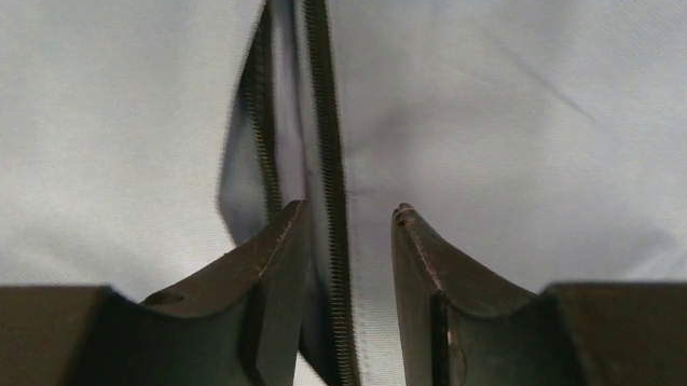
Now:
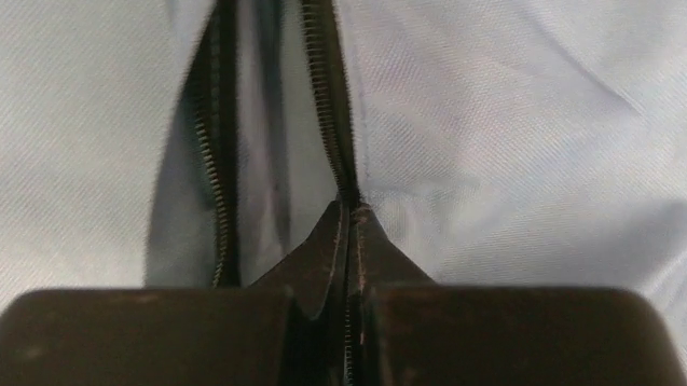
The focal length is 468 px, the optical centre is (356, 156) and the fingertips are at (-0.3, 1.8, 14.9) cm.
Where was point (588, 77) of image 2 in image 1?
[551, 90]
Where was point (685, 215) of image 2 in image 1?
[655, 225]
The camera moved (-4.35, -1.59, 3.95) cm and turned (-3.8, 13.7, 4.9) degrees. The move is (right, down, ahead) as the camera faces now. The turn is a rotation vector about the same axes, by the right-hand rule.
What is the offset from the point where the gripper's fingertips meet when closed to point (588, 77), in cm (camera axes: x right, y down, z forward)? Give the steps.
Match in image 1: (551, 90)
Lens distortion: small
Without the rotation = (551, 90) rotated by (3.8, -13.7, -4.9) degrees = (424, 52)
Parallax in x = 424 - 588 = -164 px
Pixels from centre = 424 - 356 = 68 px
Depth = (focal length * move right - pixels from centre * move ahead) / parallax = (468 * (-4.35) - 68 * 3.95) / (-164) = (-2035.8 - 268.6) / (-164) = -2304.4 / (-164) = 14.1 cm
Right of the camera = (x - centre x) * depth / focal length = (588 - 356) * 14.1 / 468 = 7.0 cm
Down from the camera = (y - centre y) * depth / focal length = (77 - 156) * 14.1 / 468 = -2.4 cm
From the fingertips = (right, down, depth) - fingertips = (7.0, -2.4, 14.1) - (-0.3, 1.8, 14.9) = (7.3, -4.2, -0.8) cm
Would the fingertips close on that exact spot? no
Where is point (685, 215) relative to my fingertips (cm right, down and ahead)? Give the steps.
Match in image 1: (655, 225)
Lens distortion: small
Without the rotation = (655, 225) rotated by (3.8, -13.7, -4.9) degrees = (518, 169)
Parallax in x = 518 - 685 = -167 px
Pixels from centre = 518 - 356 = 162 px
Depth = (focal length * move right - pixels from centre * move ahead) / parallax = (468 * (-4.35) - 162 * 3.95) / (-167) = (-2035.8 - 639.9) / (-167) = -2675.7 / (-167) = 16.0 cm
Right of the camera: about 11.4 cm
Down from the camera: about 2.0 cm
From the fingertips = (right, down, depth) - fingertips = (11.4, 2.0, 16.0) - (-0.3, 1.8, 14.9) = (11.7, 0.2, 1.1) cm
Would the fingertips close on that exact spot? no
